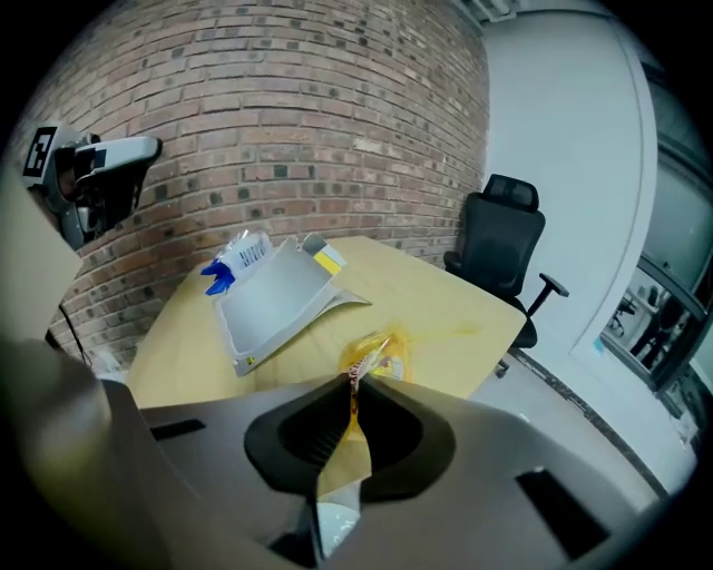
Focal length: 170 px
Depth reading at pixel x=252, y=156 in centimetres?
37.0 centimetres

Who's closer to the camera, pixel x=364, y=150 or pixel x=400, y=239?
pixel x=364, y=150

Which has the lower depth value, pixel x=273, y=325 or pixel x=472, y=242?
pixel x=273, y=325

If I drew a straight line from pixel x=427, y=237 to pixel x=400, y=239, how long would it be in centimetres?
21.6 centimetres

